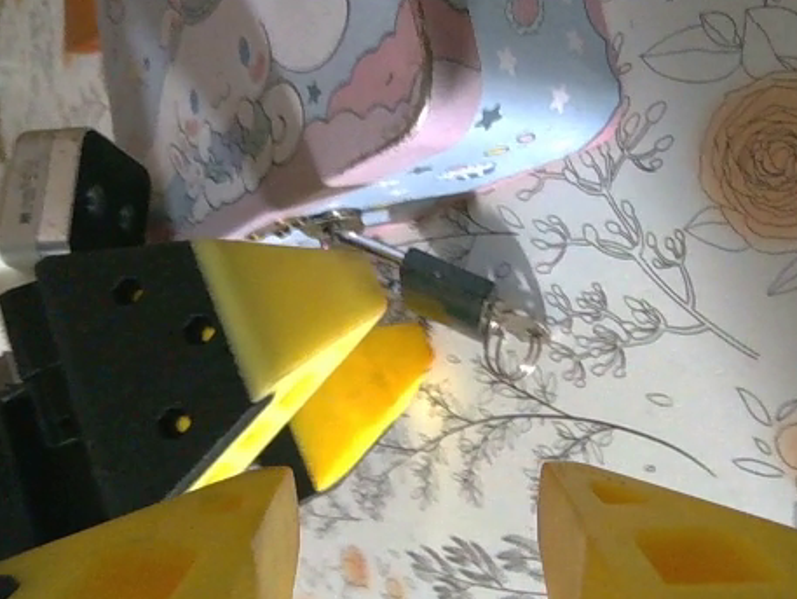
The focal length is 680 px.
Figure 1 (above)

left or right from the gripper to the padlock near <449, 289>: right
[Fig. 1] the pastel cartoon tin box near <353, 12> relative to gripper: left 1.3 cm / up 5.4 cm / forward 8.4 cm
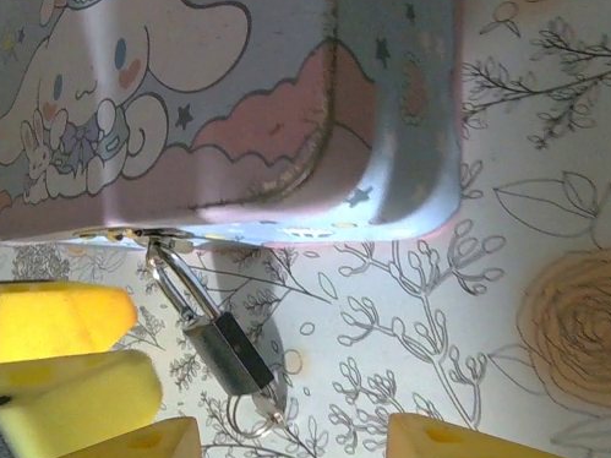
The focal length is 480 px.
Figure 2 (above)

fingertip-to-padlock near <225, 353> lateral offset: left 2.1 cm
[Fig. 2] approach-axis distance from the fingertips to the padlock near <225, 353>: 6.1 cm
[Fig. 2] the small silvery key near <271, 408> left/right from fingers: left 0.7 cm
